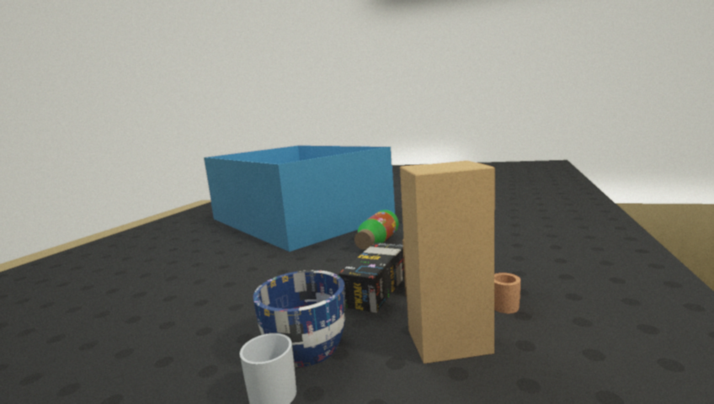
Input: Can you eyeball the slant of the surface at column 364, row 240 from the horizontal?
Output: Around 90°
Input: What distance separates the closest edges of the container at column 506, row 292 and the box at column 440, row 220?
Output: Around 0.04 m
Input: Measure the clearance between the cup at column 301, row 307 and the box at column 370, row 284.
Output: Around 0.04 m
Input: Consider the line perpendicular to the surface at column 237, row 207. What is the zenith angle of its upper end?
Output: Around 90°
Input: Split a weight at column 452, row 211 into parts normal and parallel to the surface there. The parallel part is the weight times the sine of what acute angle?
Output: Around 90°
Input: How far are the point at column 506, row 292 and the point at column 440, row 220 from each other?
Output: Around 0.15 m
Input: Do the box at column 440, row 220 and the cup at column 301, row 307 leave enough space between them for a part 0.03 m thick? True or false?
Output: True
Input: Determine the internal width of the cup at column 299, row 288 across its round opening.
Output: Around 0.08 m
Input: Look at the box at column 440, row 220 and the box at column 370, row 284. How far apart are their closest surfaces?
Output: Around 0.05 m
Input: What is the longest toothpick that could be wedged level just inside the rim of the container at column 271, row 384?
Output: Around 0.04 m
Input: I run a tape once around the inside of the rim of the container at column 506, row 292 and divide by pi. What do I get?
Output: Around 0.02 m
